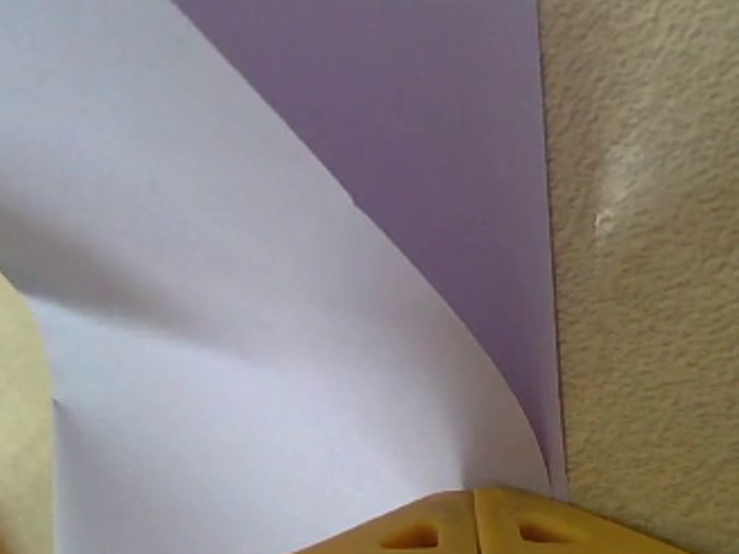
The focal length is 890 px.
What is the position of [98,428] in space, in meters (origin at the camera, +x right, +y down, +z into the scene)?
(-0.044, 0.025, 0.157)

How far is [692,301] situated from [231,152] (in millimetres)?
48

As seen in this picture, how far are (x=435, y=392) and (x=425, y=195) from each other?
0.073ft

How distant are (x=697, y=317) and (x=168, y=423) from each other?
92 millimetres

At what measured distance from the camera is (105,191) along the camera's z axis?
0.113m

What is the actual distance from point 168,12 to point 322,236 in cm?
2.6

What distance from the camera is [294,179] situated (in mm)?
85

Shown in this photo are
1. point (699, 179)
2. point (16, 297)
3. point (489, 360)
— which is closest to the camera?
point (699, 179)

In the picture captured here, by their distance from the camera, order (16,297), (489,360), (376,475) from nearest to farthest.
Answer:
1. (489,360)
2. (376,475)
3. (16,297)

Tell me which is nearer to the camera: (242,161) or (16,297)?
(242,161)

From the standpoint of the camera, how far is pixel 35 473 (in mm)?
199

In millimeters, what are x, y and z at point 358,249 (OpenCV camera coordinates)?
(-1, -3, 84)

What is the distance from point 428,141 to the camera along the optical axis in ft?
0.230

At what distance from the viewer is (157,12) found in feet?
0.285

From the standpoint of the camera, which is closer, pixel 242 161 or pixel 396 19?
pixel 396 19

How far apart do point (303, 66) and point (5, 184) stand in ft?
0.243

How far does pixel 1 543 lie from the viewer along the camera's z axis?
101 mm

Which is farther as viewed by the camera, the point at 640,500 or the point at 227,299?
the point at 227,299

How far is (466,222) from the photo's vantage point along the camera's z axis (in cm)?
7.2

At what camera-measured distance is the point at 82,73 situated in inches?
4.06

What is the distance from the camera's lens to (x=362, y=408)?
0.097 metres

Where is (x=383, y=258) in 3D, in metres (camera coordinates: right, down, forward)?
(0.001, -0.002, 0.082)

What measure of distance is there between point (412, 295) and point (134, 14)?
4.0 cm
